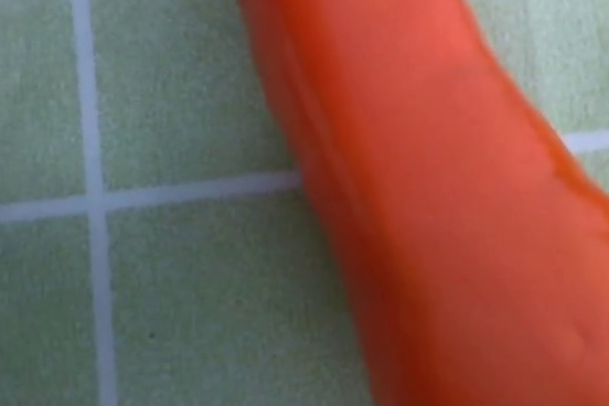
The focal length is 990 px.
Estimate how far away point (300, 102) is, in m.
0.12
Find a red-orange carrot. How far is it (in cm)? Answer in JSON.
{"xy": [516, 313], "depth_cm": 10.0}
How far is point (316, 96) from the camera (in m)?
0.11
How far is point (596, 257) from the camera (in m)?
0.10
